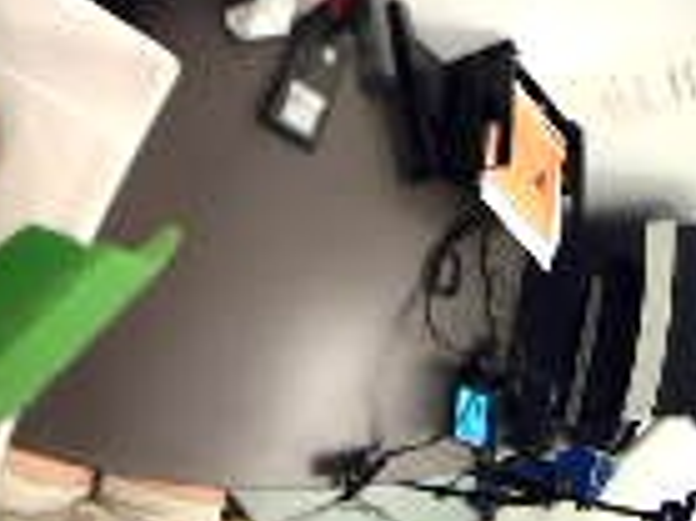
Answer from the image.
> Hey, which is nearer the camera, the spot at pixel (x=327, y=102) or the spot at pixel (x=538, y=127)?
The spot at pixel (x=327, y=102).
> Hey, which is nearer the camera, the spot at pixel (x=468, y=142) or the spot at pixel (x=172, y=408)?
The spot at pixel (x=172, y=408).
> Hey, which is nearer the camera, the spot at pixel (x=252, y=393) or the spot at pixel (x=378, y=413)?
The spot at pixel (x=252, y=393).
